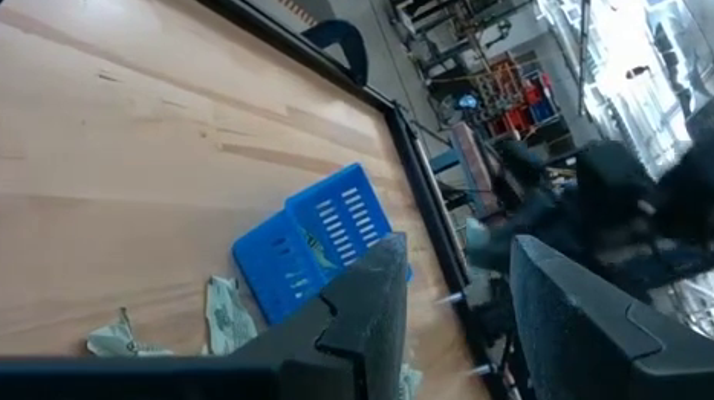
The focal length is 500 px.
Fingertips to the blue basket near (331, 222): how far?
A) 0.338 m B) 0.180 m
A
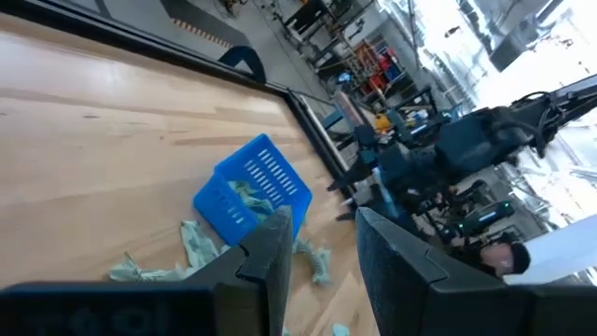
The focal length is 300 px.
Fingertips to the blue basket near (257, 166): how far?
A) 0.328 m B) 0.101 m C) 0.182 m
A
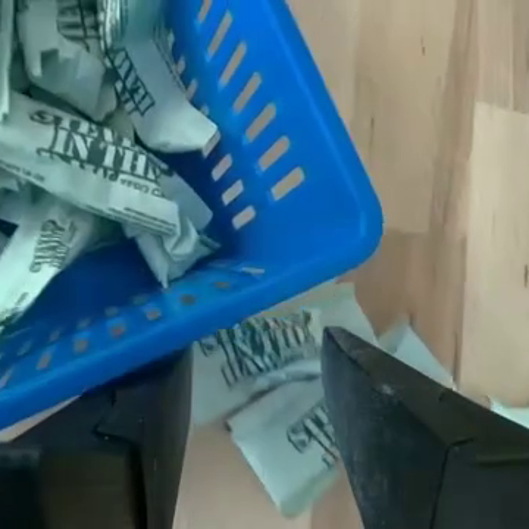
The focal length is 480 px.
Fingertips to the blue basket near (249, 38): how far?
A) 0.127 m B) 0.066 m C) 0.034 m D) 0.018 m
B
